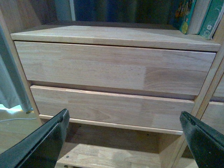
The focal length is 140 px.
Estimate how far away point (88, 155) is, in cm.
74.3
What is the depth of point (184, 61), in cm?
36.1
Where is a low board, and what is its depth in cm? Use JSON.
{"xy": [104, 158], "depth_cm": 73.0}
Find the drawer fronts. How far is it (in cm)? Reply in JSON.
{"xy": [112, 66], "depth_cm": 39.8}
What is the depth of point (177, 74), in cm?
38.3
